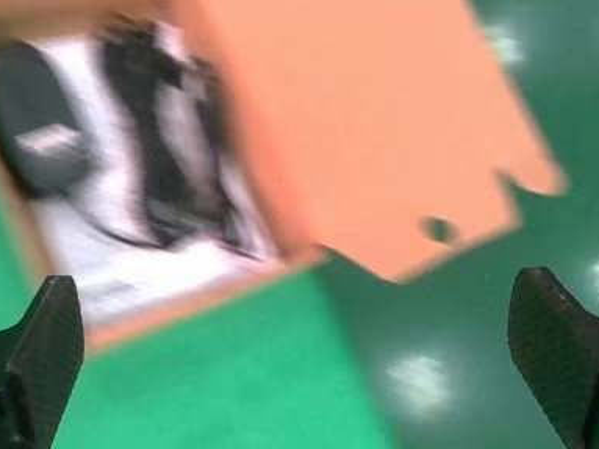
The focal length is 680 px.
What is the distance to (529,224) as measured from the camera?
0.642m

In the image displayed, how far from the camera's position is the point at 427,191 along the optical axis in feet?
1.646

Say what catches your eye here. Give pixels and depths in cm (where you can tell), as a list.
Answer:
- mouse [30, 118]: 41.8 cm
- cable [166, 138]

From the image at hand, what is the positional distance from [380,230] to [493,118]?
6.11 inches

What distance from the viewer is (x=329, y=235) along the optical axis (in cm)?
45.8

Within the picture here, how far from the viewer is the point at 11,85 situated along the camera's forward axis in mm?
419

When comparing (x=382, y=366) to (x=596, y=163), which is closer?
(x=382, y=366)

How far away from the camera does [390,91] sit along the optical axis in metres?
0.522

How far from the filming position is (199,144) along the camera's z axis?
1.584 ft

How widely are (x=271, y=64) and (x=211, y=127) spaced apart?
6.1 centimetres

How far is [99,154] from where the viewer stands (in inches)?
17.74

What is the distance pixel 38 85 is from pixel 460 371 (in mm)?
378

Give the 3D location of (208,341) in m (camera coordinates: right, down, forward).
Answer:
(-0.061, 0.079, 0.452)

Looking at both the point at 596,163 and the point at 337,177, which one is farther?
the point at 596,163

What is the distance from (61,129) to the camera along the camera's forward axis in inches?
16.76

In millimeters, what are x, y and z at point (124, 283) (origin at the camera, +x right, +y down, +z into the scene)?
(-114, 38, 433)

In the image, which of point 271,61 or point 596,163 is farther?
point 596,163

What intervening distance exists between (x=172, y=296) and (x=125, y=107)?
13.6 cm
